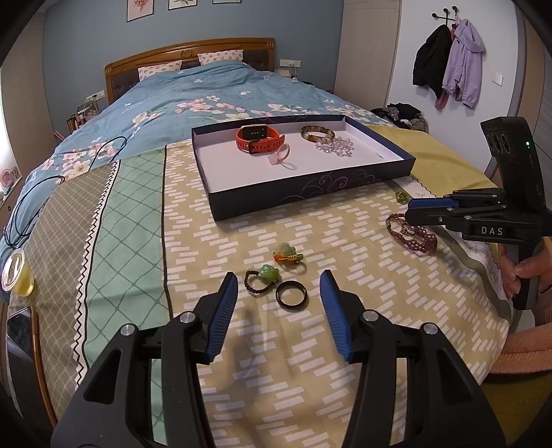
depth at the surface at [448, 279] (millimeters): 153
depth at the surface at [325, 254] (millimeters): 173
depth at the surface at [443, 292] (millimeters): 143
depth at the surface at [348, 187] (millimeters): 240
depth at the surface at [401, 283] (millimeters): 153
depth at the surface at [150, 65] (millimeters): 1334
